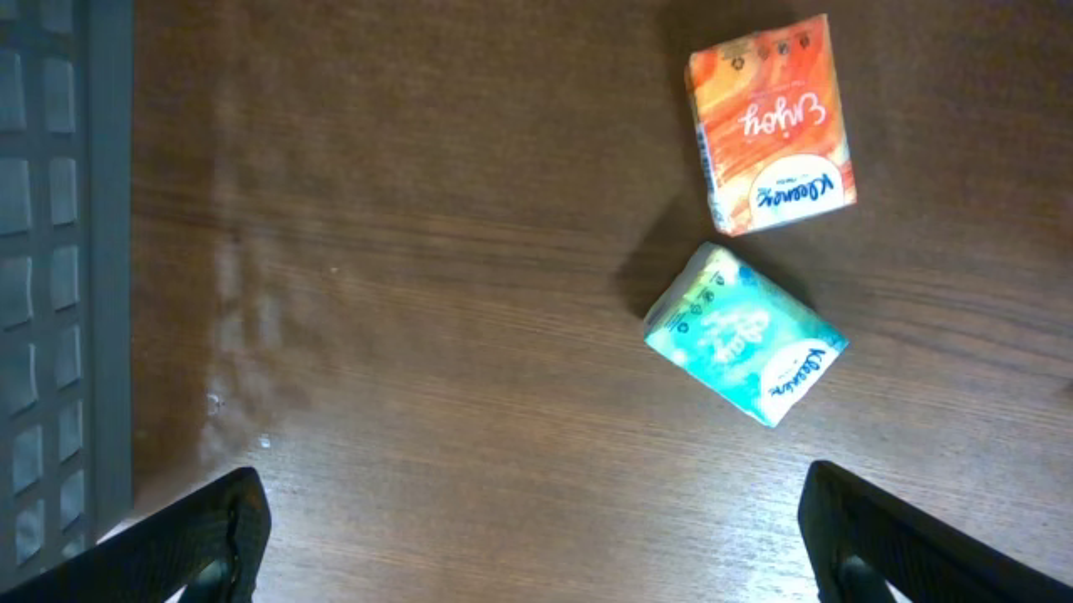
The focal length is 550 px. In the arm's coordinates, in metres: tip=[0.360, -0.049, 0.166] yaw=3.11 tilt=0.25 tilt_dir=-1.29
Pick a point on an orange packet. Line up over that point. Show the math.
Orange packet: pixel (761, 82)
Spot straight below the gripper: (565, 293)
Error right in the image ≈ 0.076 m
Error up in the image ≈ 0.091 m
Image right, in the arm's axes = (cos(yaw), sin(yaw)) = (cos(3.11), sin(3.11)) = (-1.000, 0.032)
Image up, in the arm's axes = (-sin(yaw), cos(yaw)) = (-0.032, -1.000)
Move = error right × image right + error up × image up = 0.076 × (-1.000, 0.032) + 0.091 × (-0.032, -1.000) = (-0.079, -0.089) m
Goal = tip + move = (0.360, -0.049) + (-0.079, -0.089) = (0.281, -0.138) m
Distance to move = √((-0.079)² + (-0.089)²) = 0.119 m
Lined up before moving (within 0.02 m)? 0.119 ≥ 0.02, so no
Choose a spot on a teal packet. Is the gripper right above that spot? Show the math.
Teal packet: pixel (728, 325)
Spot straight below the gripper: (565, 293)
Error right in the image ≈ 0.071 m
Error up in the image ≈ -0.007 m
Image right, in the arm's axes = (cos(yaw), sin(yaw)) = (cos(3.11), sin(3.11)) = (-1.000, 0.032)
Image up, in the arm's axes = (-sin(yaw), cos(yaw)) = (-0.032, -1.000)
Move = error right × image right + error up × image up = 0.071 × (-1.000, 0.032) + (-0.007) × (-0.032, -1.000) = (-0.071, 0.009) m
Goal = tip + move = (0.360, -0.049) + (-0.071, 0.009) = (0.289, -0.040) m
Distance to move = √((-0.071)² + 0.009²) = 0.072 m
Lined up (within 0.02 m)? 0.072 ≥ 0.02, so no
